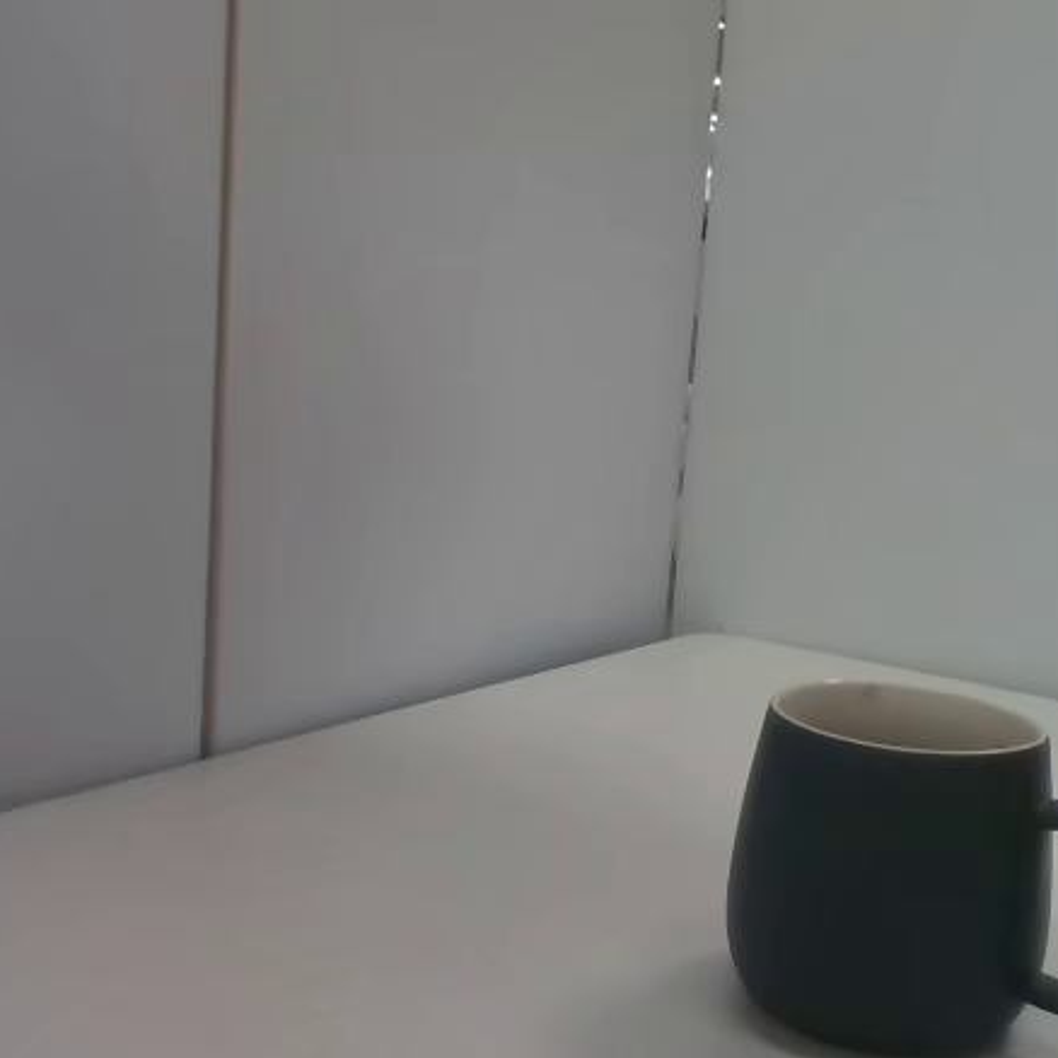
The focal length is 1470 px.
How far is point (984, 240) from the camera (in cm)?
85.9
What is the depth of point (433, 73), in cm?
66.3
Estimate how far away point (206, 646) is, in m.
0.609
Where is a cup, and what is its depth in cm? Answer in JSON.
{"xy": [899, 810], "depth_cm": 39.3}
